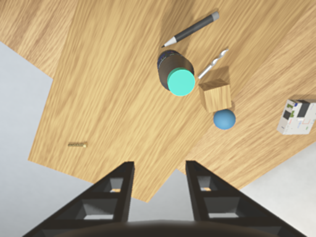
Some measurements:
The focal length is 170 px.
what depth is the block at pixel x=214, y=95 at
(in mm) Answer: ~295 millimeters
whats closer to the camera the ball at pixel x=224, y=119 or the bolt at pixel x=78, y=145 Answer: the ball
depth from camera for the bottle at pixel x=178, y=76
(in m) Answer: ~0.186 meters
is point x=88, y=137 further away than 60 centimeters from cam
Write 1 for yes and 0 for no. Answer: 0
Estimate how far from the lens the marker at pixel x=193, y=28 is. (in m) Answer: ~0.275 meters
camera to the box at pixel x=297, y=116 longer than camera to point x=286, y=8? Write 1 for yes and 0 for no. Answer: 1
